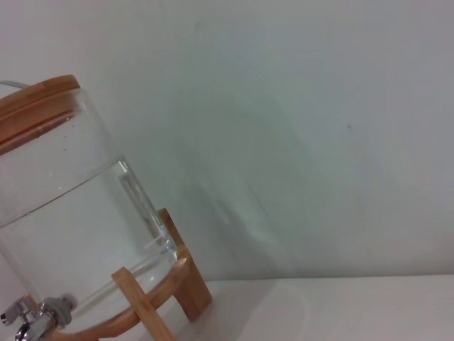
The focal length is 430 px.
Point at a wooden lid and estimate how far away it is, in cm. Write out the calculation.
Position in the image: (38, 108)
Edges: (25, 88), (45, 131)
Apparent size = √((45 − 25)² + (131 − 88)²) = 47 px
Real size ≈ 4.0 cm
Depth = focal length × real size / apparent size = 430 × 4.0 / 47 = 36.6 cm
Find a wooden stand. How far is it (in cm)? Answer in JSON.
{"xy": [142, 303], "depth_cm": 38.8}
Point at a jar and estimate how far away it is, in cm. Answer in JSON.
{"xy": [79, 219], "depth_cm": 40.1}
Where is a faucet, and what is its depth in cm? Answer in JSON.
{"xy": [52, 315], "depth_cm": 40.7}
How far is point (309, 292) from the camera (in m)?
0.49
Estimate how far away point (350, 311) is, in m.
0.43
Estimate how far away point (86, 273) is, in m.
0.41
